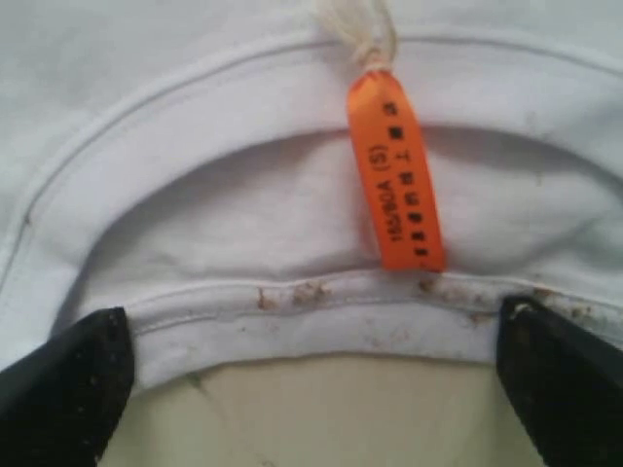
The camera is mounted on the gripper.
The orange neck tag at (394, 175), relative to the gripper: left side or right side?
Right, I think.
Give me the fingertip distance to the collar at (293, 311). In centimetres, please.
1.2 cm, roughly.
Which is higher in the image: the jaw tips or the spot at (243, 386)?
In the image, the jaw tips appear higher than the spot at (243, 386).
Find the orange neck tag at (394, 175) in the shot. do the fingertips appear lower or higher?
The fingertips are lower in the shot.
